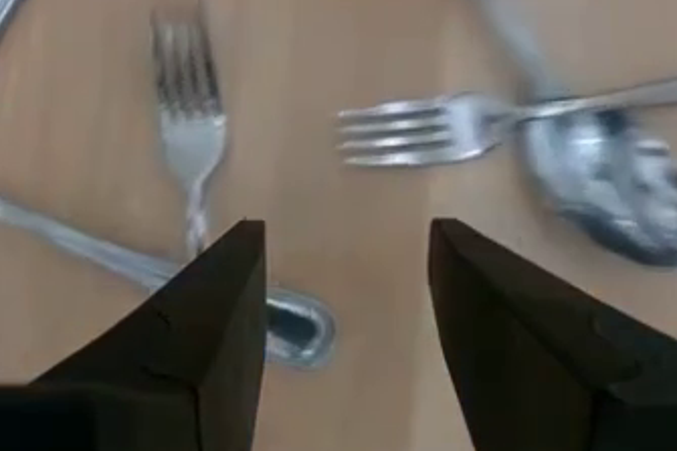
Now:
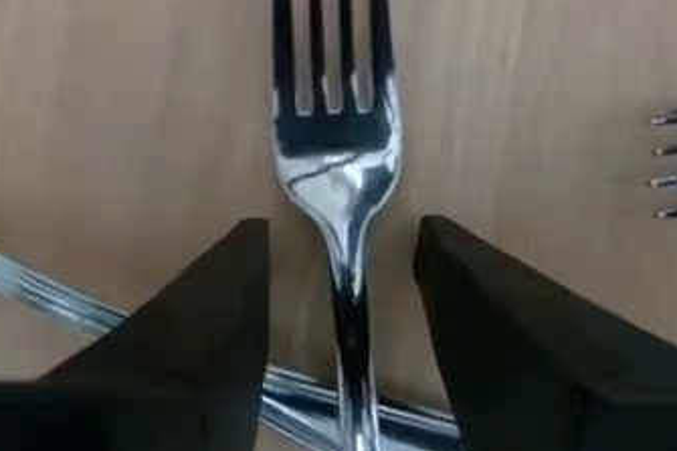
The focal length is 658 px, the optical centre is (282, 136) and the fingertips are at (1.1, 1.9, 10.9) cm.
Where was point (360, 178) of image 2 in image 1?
[203, 157]
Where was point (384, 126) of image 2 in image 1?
[215, 129]
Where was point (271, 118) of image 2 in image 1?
[158, 126]
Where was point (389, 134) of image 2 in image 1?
[217, 133]
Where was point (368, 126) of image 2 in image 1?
[207, 129]
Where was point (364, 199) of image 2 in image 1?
[205, 167]
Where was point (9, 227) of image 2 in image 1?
[14, 187]
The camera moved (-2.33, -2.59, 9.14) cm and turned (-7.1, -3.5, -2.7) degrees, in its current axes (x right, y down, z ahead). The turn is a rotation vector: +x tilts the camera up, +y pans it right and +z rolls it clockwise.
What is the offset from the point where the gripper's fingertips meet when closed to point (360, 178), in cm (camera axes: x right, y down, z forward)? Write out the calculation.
Match in image 1: (203, 157)
Lens distortion: small
Corrected for the turn = (203, 157) rotated by (7.1, 3.5, 2.7) degrees = (244, 73)
Disparity in x = 244 - 360 = -116 px
Pixels from centre = 244 - 282 = -38 px
Depth = (focal length · move right - pixels from centre · move ahead) / disparity = (658 · (-2.33) - (-38) · 9.14) / (-116) = (-1533.14 - (-347.32)) / (-116) = -1185.82 / (-116) = 10.2 cm
Right of the camera = (x - centre x) · depth / focal length = (360 - 282) · 10.2 / 658 = 1.2 cm
Down from the camera = (y - centre y) · depth / focal length = (178 - 136) · 10.2 / 658 = 0.7 cm
From the fingertips = (right, down, depth) - fingertips = (1.2, 0.7, 10.2) - (1.1, 1.9, 10.9) = (0.1, -1.2, -0.7) cm
Would the fingertips close on that exact spot? maybe
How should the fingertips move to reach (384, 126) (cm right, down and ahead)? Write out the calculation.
Match in image 1: (215, 129)
Lens distortion: small
Corrected for the turn = (215, 129) rotated by (7.1, 3.5, 2.7) degrees = (257, 45)
Disparity in x = 257 - 384 = -127 px
Pixels from centre = 257 - 282 = -25 px
Depth = (focal length · move right - pixels from centre · move ahead) / disparity = (658 · (-2.33) - (-25) · 9.14) / (-127) = (-1533.14 - (-228.5)) / (-127) = -1304.64 / (-127) = 10.3 cm
Right of the camera = (x - centre x) · depth / focal length = (384 - 282) · 10.3 / 658 = 1.6 cm
Down from the camera = (y - centre y) · depth / focal length = (126 - 136) · 10.3 / 658 = -0.2 cm
From the fingertips = (right, down, depth) - fingertips = (1.6, -0.2, 10.3) - (1.1, 1.9, 10.9) = (0.5, -2.1, -0.6) cm
Would the fingertips close on that exact spot? no
